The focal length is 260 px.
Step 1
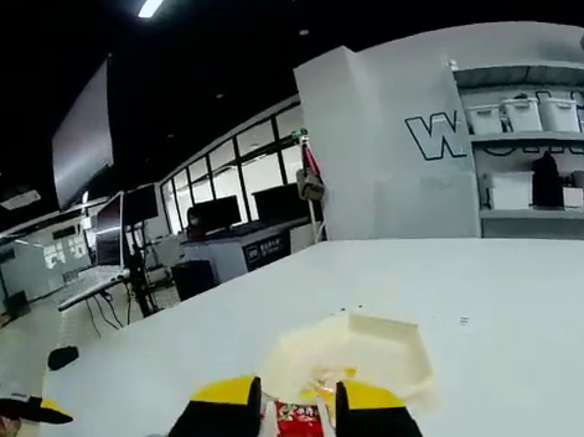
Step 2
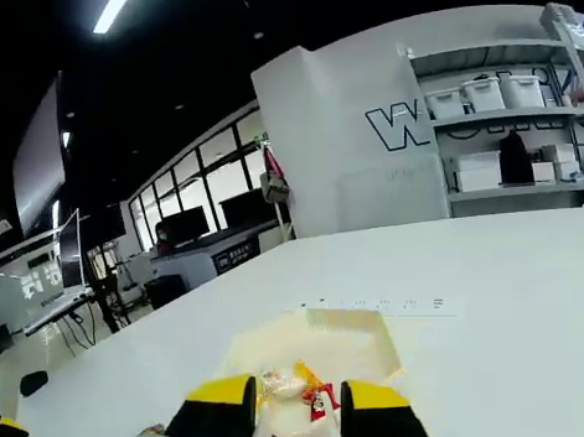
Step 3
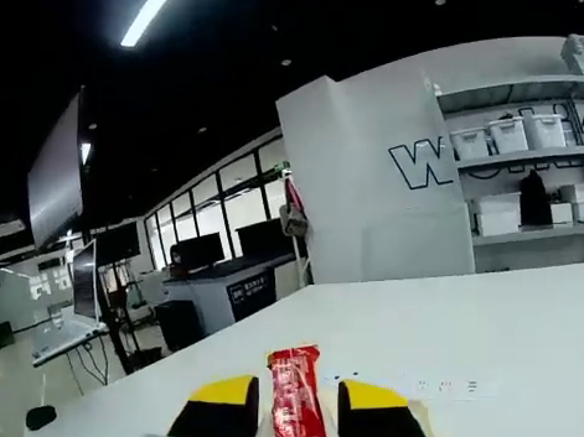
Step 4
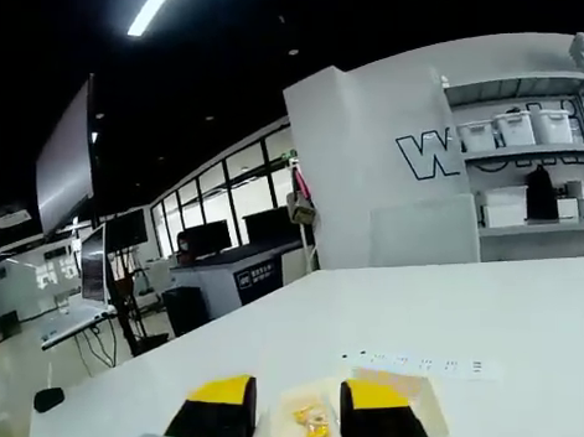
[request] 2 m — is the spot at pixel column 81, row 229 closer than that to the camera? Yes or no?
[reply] No
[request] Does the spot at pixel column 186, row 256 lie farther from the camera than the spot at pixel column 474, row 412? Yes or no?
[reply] Yes
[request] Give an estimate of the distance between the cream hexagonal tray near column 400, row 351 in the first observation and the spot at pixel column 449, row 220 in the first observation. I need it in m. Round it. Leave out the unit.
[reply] 0.8
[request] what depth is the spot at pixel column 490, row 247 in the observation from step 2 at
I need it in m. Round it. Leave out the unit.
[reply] 0.5
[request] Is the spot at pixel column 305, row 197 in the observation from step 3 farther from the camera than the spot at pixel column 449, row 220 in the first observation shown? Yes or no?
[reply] Yes
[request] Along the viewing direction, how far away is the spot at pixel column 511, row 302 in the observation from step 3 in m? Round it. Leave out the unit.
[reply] 0.4
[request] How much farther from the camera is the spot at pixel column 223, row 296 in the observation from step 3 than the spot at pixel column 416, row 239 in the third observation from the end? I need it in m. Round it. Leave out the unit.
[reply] 1.4
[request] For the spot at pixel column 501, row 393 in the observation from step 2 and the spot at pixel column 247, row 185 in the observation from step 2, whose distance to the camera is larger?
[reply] spot at pixel column 247, row 185 in the observation from step 2
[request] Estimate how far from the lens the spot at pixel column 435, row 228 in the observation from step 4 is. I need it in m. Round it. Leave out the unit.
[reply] 0.9
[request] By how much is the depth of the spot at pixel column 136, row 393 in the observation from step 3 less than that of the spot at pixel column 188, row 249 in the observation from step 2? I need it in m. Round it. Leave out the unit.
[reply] 2.1
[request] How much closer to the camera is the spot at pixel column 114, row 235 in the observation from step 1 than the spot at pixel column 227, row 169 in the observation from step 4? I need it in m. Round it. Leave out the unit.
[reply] 3.6
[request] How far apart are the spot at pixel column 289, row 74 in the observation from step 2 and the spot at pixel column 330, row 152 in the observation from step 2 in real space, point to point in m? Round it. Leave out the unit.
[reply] 1.0
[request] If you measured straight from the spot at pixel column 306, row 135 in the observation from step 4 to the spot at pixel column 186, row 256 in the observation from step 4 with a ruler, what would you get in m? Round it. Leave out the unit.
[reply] 2.0
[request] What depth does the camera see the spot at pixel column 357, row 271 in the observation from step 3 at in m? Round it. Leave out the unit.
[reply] 2.4
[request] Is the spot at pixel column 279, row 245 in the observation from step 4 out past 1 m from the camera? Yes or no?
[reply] Yes
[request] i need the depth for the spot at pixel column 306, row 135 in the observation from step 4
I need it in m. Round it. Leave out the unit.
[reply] 2.6
